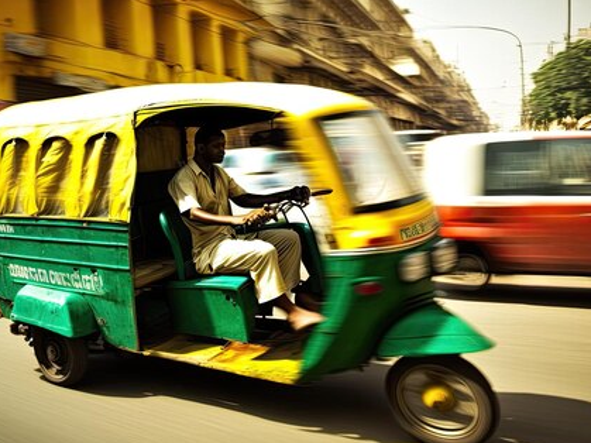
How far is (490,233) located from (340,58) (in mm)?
32310

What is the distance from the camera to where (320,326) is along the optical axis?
3627 mm

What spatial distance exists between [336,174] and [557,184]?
421 cm

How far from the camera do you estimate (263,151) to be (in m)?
10.5

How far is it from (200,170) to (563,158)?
4.48 m

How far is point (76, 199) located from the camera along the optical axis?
4407 millimetres

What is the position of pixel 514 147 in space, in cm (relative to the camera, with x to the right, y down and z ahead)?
(252, -86, 718)

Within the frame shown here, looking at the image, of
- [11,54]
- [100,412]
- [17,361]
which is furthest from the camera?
[11,54]

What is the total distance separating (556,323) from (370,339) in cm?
344

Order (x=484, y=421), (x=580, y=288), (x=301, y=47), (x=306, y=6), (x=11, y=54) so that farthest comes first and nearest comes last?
(x=306, y=6) → (x=301, y=47) → (x=11, y=54) → (x=580, y=288) → (x=484, y=421)

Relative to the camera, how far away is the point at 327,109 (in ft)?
12.3

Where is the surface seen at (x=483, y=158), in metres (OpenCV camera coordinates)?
(2.20, -0.74, 7.29)

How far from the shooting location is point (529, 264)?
707 centimetres

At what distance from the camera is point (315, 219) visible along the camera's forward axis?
502 cm

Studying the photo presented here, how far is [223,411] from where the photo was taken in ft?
13.7

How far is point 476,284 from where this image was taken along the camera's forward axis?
7.53 metres

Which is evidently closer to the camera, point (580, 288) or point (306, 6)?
point (580, 288)

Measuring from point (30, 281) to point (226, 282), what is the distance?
1899 millimetres

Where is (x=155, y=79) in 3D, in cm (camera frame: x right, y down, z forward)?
(-465, -471, 1985)

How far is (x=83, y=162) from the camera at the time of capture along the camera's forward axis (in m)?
4.36

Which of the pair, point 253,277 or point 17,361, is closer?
point 253,277

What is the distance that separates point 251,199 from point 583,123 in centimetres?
5193

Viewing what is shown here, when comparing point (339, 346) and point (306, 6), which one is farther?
point (306, 6)
